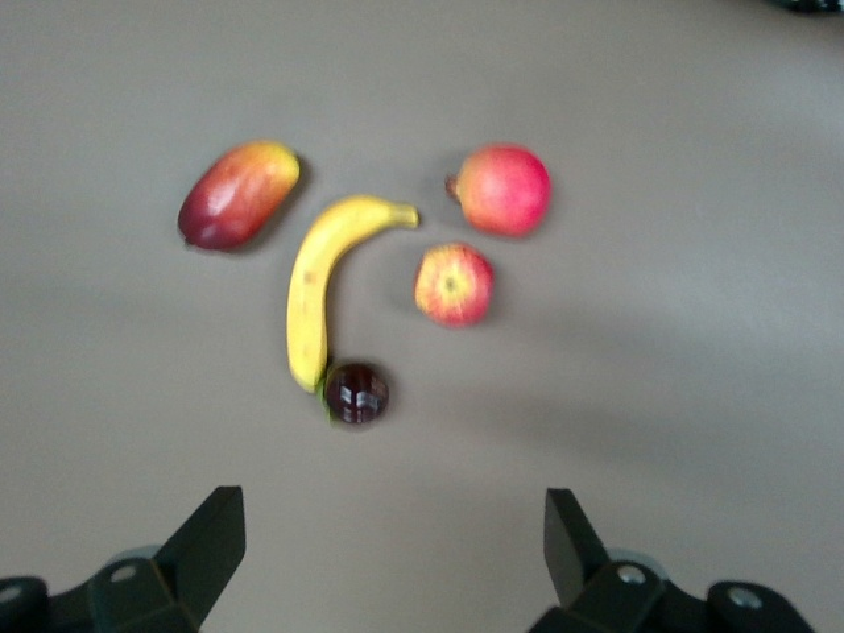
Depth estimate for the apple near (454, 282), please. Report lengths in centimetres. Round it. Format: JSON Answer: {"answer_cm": 42}
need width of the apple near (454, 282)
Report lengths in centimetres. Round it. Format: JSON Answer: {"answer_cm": 6}
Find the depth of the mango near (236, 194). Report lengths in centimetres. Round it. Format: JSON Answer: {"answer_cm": 43}
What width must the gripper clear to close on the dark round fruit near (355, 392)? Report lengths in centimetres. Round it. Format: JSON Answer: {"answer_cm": 6}
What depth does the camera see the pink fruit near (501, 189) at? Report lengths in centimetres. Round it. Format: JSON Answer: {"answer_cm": 40}
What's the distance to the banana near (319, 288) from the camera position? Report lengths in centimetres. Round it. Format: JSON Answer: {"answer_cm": 45}
